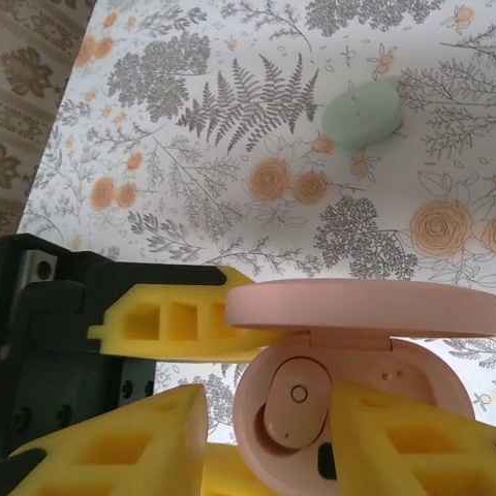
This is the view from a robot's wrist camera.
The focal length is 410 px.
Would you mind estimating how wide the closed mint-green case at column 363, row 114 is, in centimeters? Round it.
~6 cm
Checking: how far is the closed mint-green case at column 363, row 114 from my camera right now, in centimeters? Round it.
~30 cm
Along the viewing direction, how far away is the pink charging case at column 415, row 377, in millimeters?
~101 mm
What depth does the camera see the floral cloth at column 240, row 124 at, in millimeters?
~384 mm
